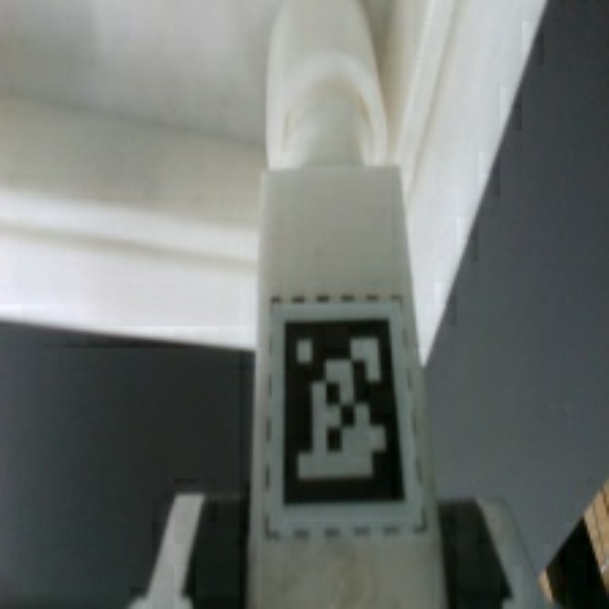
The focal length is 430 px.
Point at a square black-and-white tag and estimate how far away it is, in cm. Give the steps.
Location: (343, 452)
Endpoints: (273, 418), (409, 418)
Size in pixels = 409 - 273 = 136 px
True size ≈ 2.2 cm
Depth = focal length × true size / size in pixels = 430 × 2.2 / 136 = 7.0 cm
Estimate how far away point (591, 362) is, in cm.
21.6
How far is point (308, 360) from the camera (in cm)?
7.0
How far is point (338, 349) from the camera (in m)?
0.071
